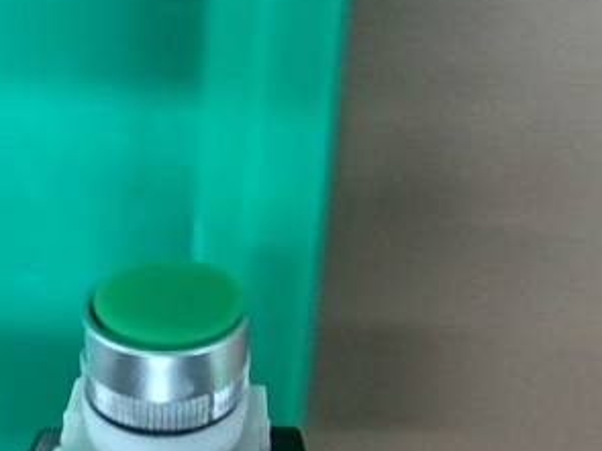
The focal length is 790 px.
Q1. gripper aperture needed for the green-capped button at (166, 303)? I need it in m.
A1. I'd put it at 0.025 m.

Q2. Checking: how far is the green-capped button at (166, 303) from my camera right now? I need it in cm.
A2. Approximately 13.0 cm.

